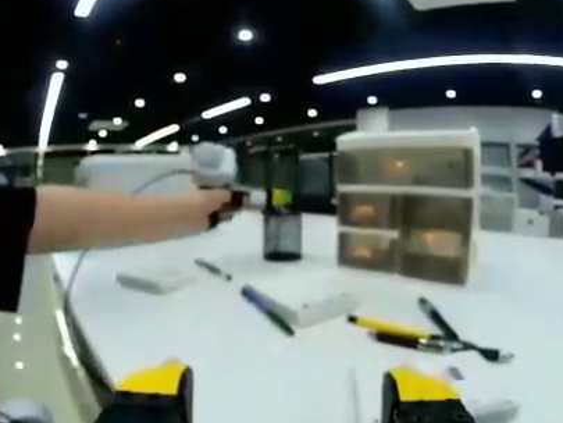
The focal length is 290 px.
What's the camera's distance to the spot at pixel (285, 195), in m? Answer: approximately 0.55 m
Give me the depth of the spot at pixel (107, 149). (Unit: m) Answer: approximately 5.42 m
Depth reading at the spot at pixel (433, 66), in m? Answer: approximately 3.60 m
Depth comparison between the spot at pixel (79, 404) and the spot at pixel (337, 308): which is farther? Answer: the spot at pixel (79, 404)
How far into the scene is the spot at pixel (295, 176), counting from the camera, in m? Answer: approximately 5.57 m
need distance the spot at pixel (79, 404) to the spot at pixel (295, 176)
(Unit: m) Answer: approximately 5.02 m
